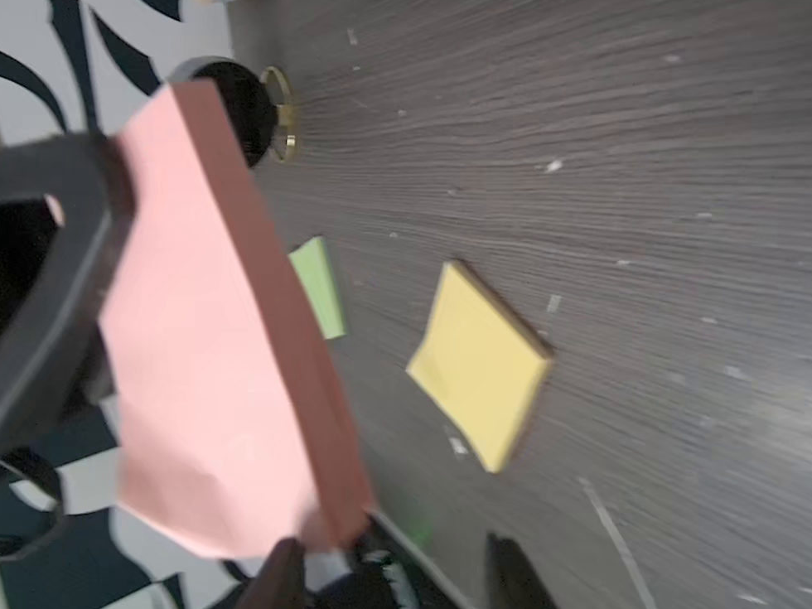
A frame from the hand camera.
Let me know the length of the curled pink page. I need it in cm. Just the number.
7.8

What distance separates the curled pink page from the camera in cm? Just the number.
9.9

